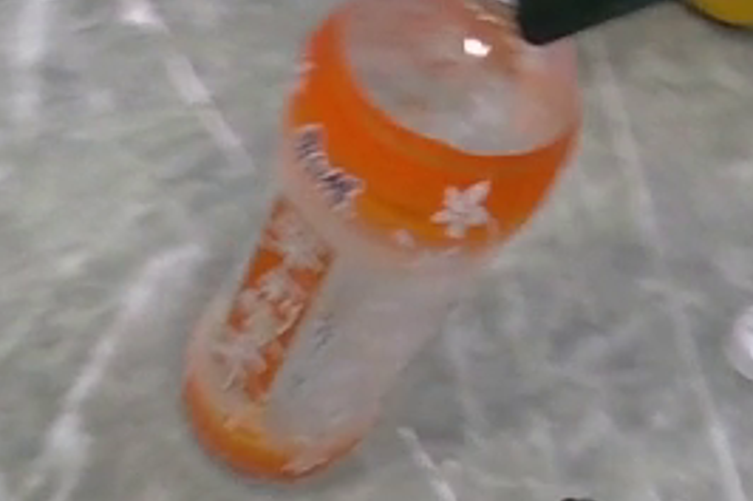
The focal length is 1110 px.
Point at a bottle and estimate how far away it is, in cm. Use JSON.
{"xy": [431, 125], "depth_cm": 22.9}
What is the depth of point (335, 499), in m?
0.390
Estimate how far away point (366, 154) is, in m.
0.237
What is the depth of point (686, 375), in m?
0.451
